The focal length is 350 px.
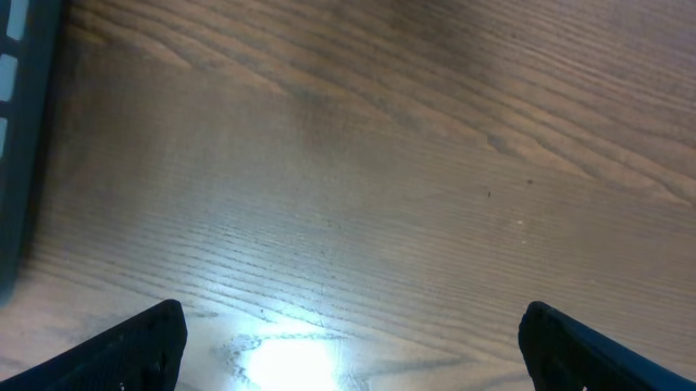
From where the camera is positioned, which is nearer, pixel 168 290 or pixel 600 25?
pixel 168 290

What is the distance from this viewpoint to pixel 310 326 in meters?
0.29

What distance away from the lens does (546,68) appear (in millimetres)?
295

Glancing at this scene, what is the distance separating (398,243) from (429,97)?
0.12 m

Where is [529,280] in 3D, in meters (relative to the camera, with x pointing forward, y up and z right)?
(0.311, -0.075, 0.157)

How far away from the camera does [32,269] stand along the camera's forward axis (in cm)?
26.2

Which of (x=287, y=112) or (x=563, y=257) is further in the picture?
(x=563, y=257)

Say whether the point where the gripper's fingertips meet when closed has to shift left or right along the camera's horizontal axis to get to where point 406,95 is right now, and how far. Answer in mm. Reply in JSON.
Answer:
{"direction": "right", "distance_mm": 45}

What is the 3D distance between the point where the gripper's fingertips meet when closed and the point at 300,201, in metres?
0.19

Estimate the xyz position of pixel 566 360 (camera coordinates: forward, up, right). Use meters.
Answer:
(0.076, -0.036, 0.047)

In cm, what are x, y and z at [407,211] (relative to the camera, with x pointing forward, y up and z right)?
(29.2, -1.2, 4.6)

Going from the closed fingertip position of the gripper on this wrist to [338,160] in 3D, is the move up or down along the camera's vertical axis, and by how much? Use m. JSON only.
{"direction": "up", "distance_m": 0.063}

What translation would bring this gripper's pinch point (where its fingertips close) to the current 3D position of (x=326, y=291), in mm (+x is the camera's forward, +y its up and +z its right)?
(196, -44, -19)

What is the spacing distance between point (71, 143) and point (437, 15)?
0.30 m

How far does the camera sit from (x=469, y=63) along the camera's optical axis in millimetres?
286

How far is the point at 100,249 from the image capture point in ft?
0.88

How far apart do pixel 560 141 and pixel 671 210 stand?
5.11 inches

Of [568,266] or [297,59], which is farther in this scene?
[568,266]

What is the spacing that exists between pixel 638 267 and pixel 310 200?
307mm

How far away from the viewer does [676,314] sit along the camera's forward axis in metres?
0.33

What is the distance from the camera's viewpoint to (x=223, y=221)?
0.905 feet

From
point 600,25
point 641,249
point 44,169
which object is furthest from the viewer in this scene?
point 641,249

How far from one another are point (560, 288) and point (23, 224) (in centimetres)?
43.6

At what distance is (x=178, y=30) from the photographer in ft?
0.85

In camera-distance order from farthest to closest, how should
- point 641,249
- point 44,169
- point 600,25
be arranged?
point 641,249
point 600,25
point 44,169

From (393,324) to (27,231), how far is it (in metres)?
0.29

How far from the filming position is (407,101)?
0.931 ft
